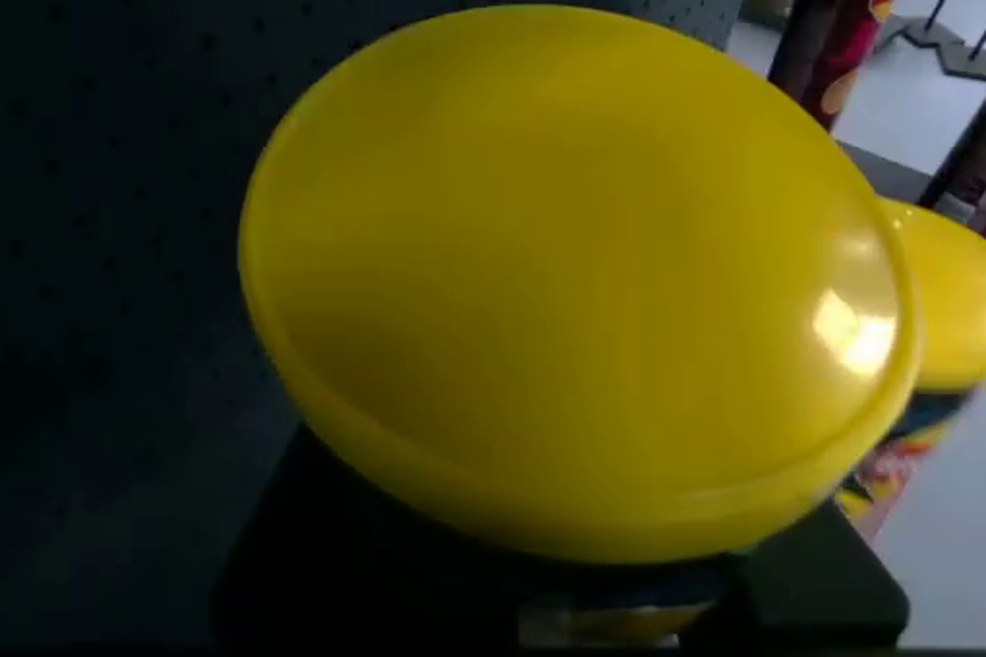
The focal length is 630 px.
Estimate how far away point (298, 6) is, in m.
0.30
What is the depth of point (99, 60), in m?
0.25
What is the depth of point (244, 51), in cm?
29.1
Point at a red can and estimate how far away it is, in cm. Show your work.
Location: (830, 20)
Edges: (793, 8), (871, 47)
Size in pixels = sqrt((871 - 793)^2 + (47 - 8)^2) = 87 px
Real size: about 6.5 cm
Distance from the camera = focal length * real size / size in pixels = 630 * 6.5 / 87 = 47.1 cm
